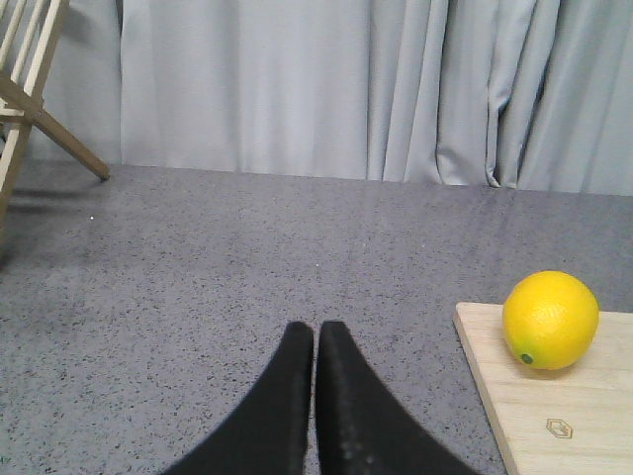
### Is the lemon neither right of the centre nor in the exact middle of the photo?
no

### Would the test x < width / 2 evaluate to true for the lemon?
no

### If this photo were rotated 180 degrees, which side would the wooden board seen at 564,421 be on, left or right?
left

